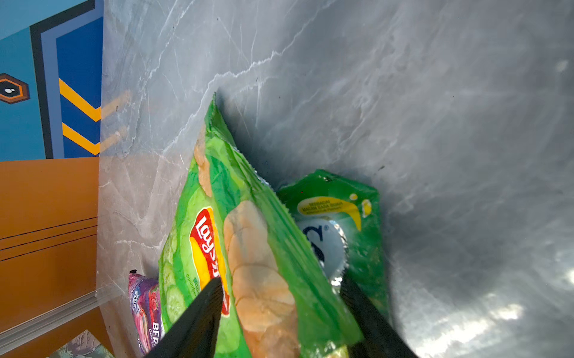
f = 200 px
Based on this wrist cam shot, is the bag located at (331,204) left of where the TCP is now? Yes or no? No.
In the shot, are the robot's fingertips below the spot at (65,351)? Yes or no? No.
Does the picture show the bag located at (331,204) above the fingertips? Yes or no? Yes.
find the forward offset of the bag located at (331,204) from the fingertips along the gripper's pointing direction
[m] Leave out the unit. 0.023
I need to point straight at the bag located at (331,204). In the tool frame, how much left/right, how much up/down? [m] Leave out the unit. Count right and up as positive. 0.028, 0.028
